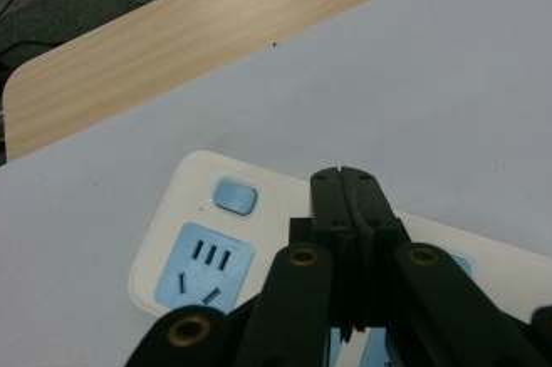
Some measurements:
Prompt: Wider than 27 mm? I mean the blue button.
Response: Nope.

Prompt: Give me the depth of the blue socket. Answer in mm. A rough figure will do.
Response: 143 mm.

